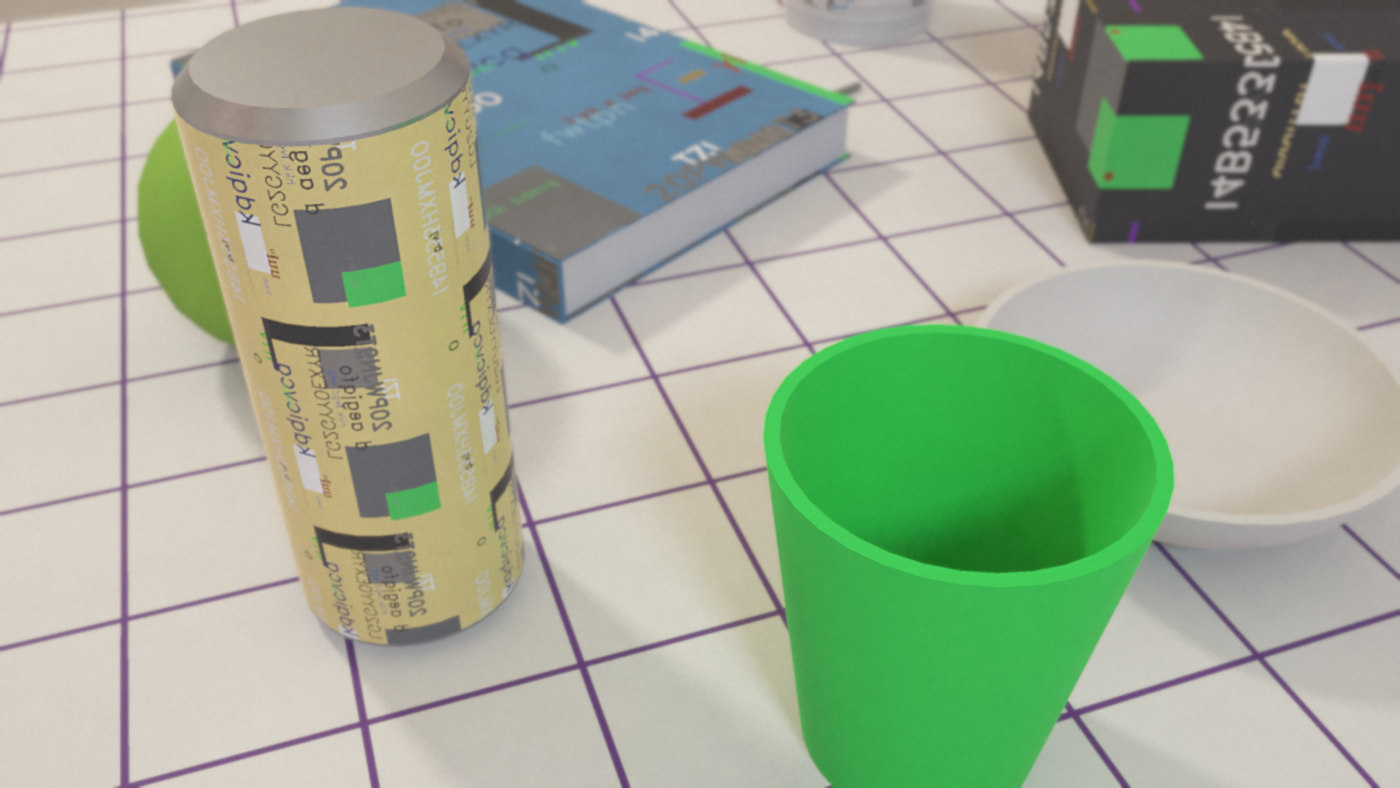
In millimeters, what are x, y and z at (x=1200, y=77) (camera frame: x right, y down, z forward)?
(156, -99, 401)

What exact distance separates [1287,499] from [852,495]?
132 mm

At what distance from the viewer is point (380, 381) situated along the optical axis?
24.7 cm

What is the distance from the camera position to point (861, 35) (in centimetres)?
56.8

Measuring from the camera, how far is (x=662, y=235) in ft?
1.385

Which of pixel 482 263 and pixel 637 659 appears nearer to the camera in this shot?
pixel 482 263

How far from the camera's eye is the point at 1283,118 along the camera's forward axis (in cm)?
41.0

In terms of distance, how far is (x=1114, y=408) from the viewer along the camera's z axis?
0.792ft

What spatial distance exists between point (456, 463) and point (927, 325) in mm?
101

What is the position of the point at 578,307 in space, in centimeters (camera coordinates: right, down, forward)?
(-3.8, -2.7, 40.5)

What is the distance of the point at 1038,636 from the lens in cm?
21.4

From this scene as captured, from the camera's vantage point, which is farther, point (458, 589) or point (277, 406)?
point (458, 589)

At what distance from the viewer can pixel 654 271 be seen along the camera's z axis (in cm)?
42.4

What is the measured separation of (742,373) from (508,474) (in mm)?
109

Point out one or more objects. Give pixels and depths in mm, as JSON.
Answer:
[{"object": "bowl", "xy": [1229, 392], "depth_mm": 363}, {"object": "can", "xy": [363, 309], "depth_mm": 236}]

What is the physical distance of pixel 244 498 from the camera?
1.104ft

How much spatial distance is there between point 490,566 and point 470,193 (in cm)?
9.1

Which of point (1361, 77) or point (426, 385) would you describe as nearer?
point (426, 385)
